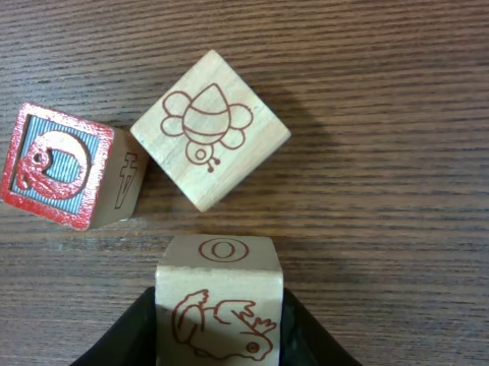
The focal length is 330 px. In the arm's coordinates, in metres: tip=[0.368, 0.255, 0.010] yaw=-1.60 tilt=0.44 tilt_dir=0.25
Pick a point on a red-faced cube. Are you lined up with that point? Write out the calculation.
Red-faced cube: pixel (74, 166)
Spot straight below the gripper: (217, 303)
Error right in the picture: about -0.038 m
Error up in the picture: about 0.039 m
Picture right, in the arm's axes = (cos(yaw), sin(yaw)) = (cos(-1.60), sin(-1.60)) = (-0.029, -1.000)
Picture up, in the arm's axes = (-sin(yaw), cos(yaw)) = (1.000, -0.029)
Move = error right * picture right + error up * picture up = -0.038 * (-0.029, -1.000) + 0.039 * (1.000, -0.029) = (0.040, 0.037) m
Target = tip + move = (0.368, 0.255) + (0.040, 0.037) = (0.408, 0.292) m
Distance to move = sqrt(0.040^2 + 0.037^2) = 0.054 m
Lined up (within 0.02 m)? 0.054 >= 0.02, so no
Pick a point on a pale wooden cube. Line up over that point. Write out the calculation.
Pale wooden cube: pixel (219, 270)
Spot straight below the gripper: (217, 303)
Error right in the picture: about 0.003 m
Error up in the picture: about 0.013 m
Picture right, in the arm's axes = (cos(yaw), sin(yaw)) = (cos(-1.60), sin(-1.60)) = (-0.029, -1.000)
Picture up, in the arm's axes = (-sin(yaw), cos(yaw)) = (1.000, -0.029)
Move = error right * picture right + error up * picture up = 0.003 * (-0.029, -1.000) + 0.013 * (1.000, -0.029) = (0.013, -0.003) m
Target = tip + move = (0.368, 0.255) + (0.013, -0.003) = (0.381, 0.252) m
Distance to move = sqrt(0.013^2 + (-0.003)^2) = 0.013 m
Lined up to begin with (within 0.02 m)? 0.013 < 0.02, so yes
